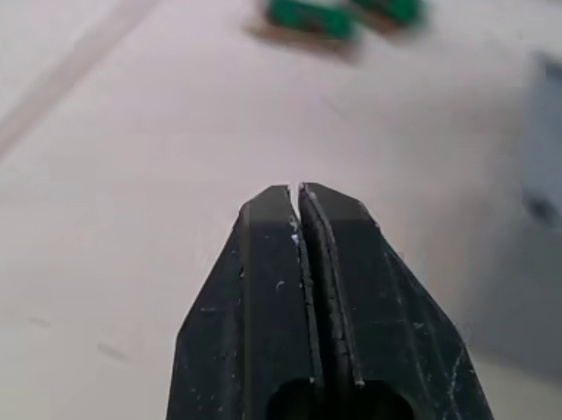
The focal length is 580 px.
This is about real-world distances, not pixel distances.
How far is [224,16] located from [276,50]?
38 mm

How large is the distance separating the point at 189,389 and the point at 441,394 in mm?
25

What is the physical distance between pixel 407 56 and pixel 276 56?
0.201 feet

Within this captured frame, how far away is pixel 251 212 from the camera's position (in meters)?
0.081

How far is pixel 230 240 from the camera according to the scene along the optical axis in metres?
0.079

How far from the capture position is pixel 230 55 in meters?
0.260

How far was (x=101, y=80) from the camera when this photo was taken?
24.3cm

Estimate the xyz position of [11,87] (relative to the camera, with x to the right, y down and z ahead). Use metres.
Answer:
(-0.115, -0.052, 0.236)

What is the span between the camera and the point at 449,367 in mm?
64

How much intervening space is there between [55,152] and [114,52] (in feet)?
0.221

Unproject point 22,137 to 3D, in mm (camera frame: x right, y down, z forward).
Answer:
(-100, -28, 216)

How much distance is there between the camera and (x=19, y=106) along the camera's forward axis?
22.8 cm

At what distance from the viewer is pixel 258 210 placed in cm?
8.2

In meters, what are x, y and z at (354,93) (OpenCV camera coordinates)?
(0.031, -0.050, 0.248)

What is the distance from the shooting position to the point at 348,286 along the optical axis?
0.068 meters

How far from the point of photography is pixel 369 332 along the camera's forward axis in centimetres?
6.4

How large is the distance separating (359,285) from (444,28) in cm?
25.0
